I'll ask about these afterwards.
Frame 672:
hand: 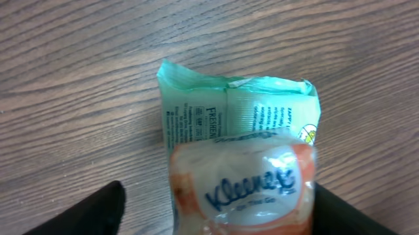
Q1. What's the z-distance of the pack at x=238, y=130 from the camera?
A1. 9.4 cm or so.

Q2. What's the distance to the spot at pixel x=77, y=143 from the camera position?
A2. I'd say 19.3 cm.

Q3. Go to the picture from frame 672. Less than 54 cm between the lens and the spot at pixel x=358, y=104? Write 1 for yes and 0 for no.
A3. 1

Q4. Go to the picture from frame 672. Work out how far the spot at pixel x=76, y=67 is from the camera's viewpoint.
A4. Looks like 18.1 cm.

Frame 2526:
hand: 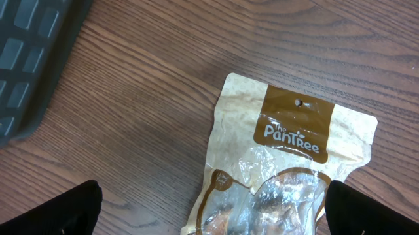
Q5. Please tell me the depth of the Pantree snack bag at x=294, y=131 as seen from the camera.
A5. 20.2 cm from the camera.

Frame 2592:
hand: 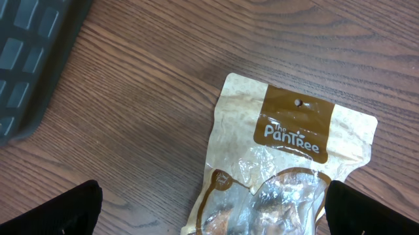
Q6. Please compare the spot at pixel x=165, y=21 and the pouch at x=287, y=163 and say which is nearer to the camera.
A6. Closer: the pouch at x=287, y=163

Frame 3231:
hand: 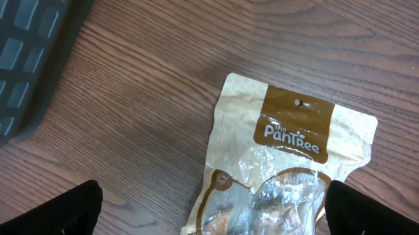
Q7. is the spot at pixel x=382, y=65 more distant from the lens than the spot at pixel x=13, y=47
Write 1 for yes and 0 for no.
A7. 1

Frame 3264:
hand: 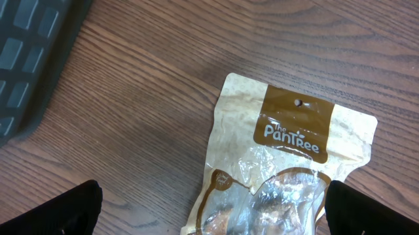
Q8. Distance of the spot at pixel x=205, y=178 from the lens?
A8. About 22.8 cm.

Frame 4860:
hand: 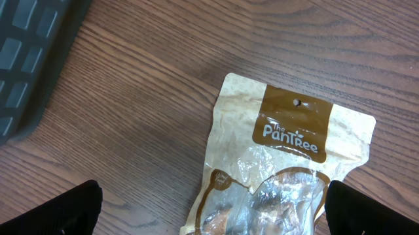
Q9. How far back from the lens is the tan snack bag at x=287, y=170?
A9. About 19.7 cm.

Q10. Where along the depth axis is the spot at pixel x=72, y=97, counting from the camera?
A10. The camera is 24.5 cm from the spot at pixel x=72, y=97.

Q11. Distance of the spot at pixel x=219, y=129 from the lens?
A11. The spot at pixel x=219, y=129 sits about 21.4 cm away.

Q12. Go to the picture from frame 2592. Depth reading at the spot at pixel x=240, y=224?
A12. The camera is 20.5 cm from the spot at pixel x=240, y=224.

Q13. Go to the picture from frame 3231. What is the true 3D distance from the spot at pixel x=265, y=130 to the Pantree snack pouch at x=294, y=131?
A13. ~2.9 cm

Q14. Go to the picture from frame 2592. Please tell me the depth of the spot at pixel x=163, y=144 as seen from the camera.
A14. Close to 23.4 cm.

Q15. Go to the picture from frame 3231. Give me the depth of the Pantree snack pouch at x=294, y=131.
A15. Its depth is about 20.3 cm.

